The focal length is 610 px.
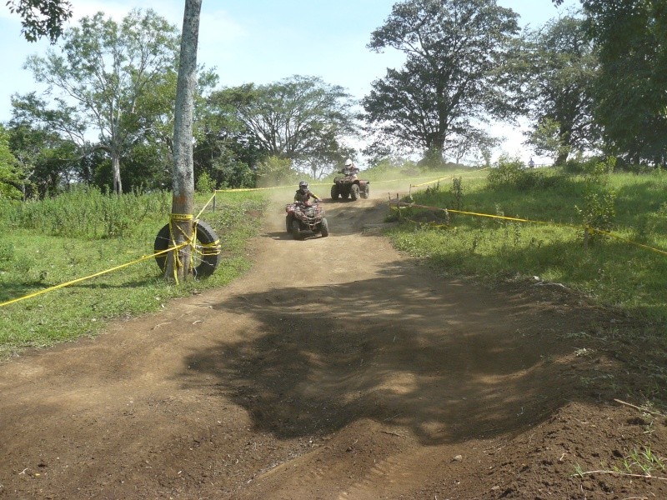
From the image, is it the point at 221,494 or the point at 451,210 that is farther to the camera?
the point at 451,210

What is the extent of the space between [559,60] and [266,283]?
32742 millimetres

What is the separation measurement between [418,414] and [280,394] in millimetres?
1740

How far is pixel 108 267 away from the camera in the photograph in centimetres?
1255

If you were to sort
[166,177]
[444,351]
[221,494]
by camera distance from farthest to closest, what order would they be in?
[166,177] → [444,351] → [221,494]

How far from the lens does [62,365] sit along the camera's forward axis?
726 cm

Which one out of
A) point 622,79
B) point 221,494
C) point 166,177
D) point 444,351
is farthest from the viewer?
point 166,177

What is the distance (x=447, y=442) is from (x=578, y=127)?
127 ft

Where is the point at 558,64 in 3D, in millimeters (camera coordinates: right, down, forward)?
(13969, -11533, 38000)

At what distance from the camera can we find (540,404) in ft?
18.1

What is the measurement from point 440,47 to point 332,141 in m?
12.1

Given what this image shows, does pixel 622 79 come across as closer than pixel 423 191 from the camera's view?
Yes

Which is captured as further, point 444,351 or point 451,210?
point 451,210

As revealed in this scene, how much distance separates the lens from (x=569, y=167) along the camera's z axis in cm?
2533

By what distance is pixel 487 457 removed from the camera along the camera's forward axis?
478 centimetres

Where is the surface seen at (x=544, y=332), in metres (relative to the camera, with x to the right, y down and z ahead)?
(2.62, 1.02, 7.57)

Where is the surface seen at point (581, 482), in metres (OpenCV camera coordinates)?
(1.63, 1.53, 4.01)

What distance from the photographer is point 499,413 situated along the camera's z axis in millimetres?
5641

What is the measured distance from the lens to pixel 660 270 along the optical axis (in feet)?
35.1

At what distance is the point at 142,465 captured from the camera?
521cm

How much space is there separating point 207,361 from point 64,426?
7.43 ft

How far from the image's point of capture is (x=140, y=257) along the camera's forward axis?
536 inches

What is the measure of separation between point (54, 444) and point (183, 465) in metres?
1.18
